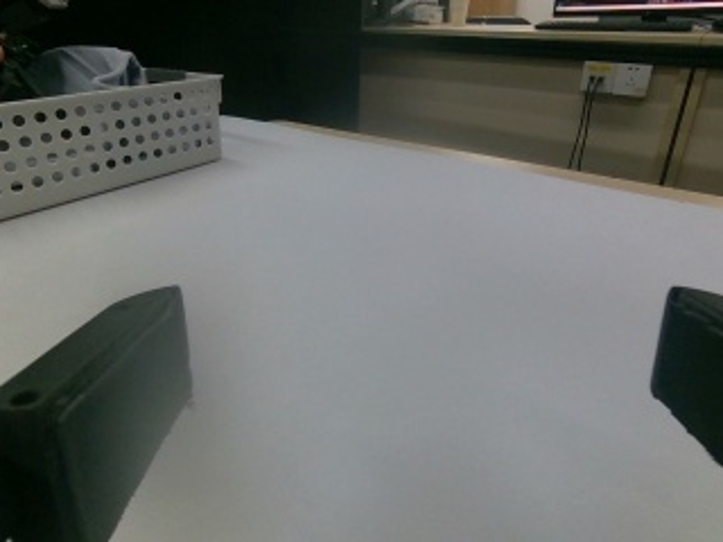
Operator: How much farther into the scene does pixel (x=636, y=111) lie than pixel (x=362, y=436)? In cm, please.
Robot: 110.5
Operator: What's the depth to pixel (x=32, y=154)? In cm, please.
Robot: 37.9
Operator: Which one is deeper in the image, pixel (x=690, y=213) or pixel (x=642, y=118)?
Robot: pixel (x=642, y=118)
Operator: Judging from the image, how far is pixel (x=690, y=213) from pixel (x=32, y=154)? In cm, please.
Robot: 50.7
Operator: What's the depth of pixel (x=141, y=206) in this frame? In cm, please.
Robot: 40.7
